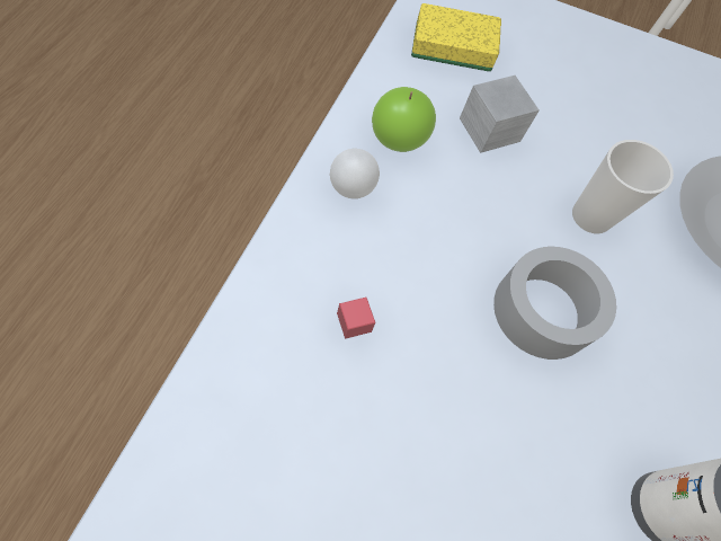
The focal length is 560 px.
Input: I want to know how far the cube @ (498,113) is from the camera. No need to be exact. Spell it out.
Output: sixty-seven centimetres
Input: Check the photo: how much farther is the spot at (215,148) than the spot at (613,419)? No need to be exact. Spell it out.
Output: one hundred five centimetres
Input: Is the ball @ (354,173) more than 28 centimetres from where the picture was taken? Reply YES or NO.
Output: YES
Input: What's the as-the-crow-flies distance from the spot at (512,43) to the ball @ (354,173)? No need to be exact. Spell it out.
Output: thirty-seven centimetres
Input: What distance is the spot at (699,206) from the camera at? No need to be exact. Spell it out.
Output: seventy-one centimetres
Input: How far into the scene is the spot at (125,156), counting from the camera? No need to be exact. Spell it out.
Output: one hundred fifty-eight centimetres
Input: I wonder if the spot at (587,224) is further away from the camera than the spot at (343,51). Reply YES or NO.
Output: NO
